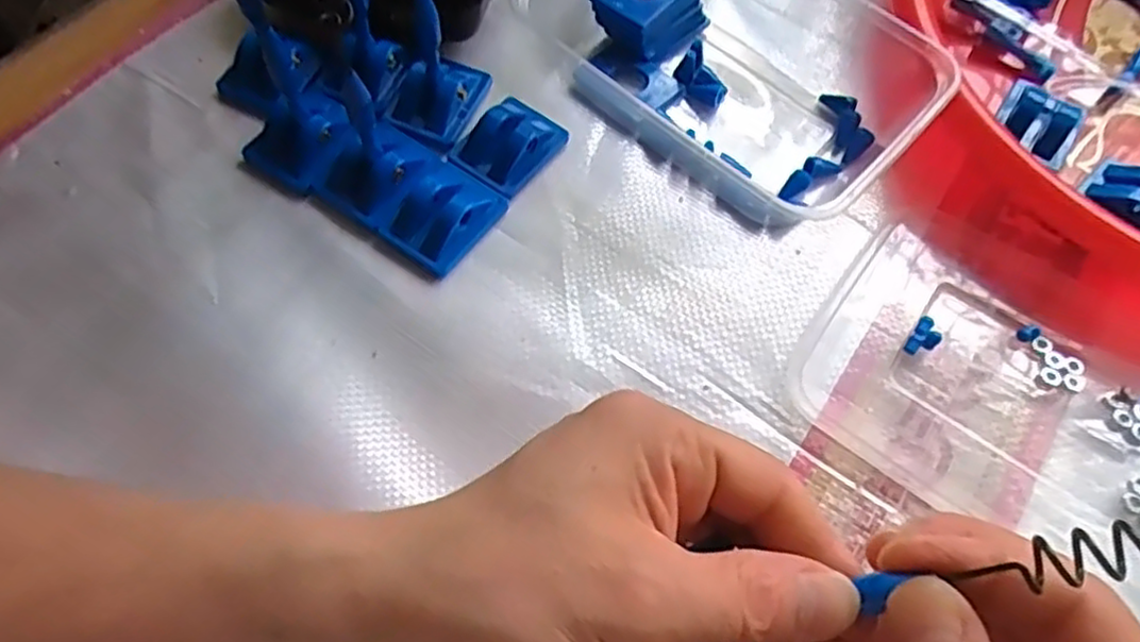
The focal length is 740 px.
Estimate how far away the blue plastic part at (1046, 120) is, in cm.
32.6
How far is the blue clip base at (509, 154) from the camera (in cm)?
31.9
